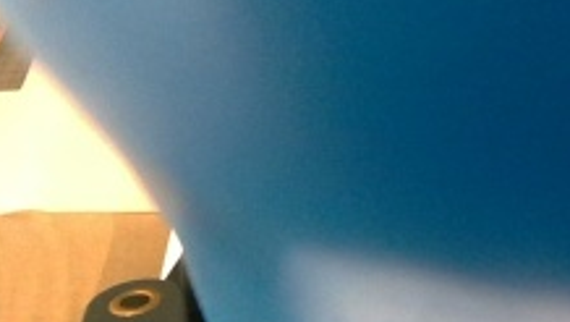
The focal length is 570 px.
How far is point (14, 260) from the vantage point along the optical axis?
34.9cm

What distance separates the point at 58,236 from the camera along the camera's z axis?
36.7 cm

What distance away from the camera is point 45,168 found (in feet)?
3.810

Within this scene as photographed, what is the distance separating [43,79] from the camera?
4.371 ft
